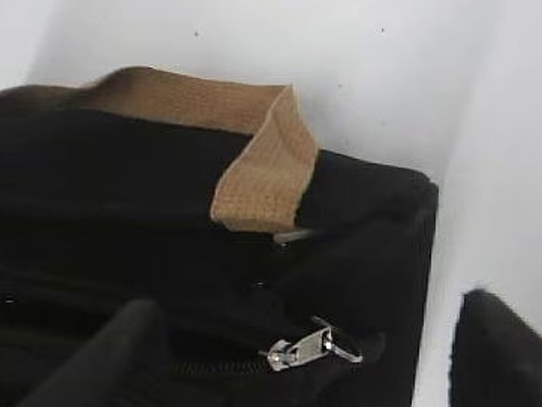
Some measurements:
end effector lateral offset to the boxy black fabric bag at (17, 211) (millimetres; count right as positive):
-88
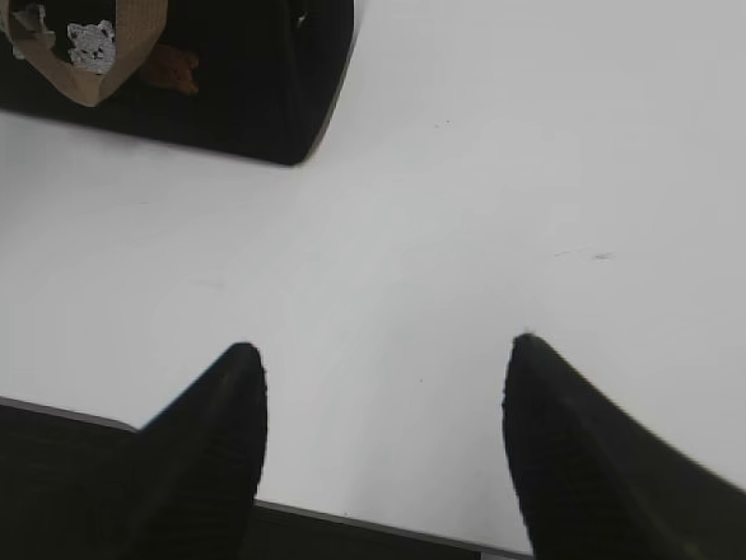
end effector lateral offset to the boxy black fabric bag at (257, 47) (millimetres; positive means right):
-68
